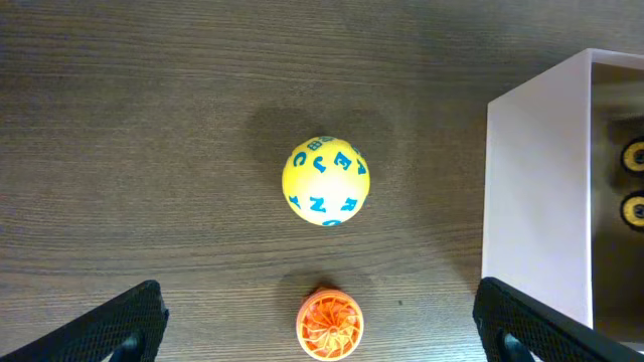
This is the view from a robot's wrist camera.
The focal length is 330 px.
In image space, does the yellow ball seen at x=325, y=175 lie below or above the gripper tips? above
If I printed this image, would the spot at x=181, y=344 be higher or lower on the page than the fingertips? lower
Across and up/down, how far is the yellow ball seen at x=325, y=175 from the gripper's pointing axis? right: 0.2 cm, down: 2.1 cm
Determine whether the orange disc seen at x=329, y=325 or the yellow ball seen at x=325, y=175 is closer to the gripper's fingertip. the yellow ball
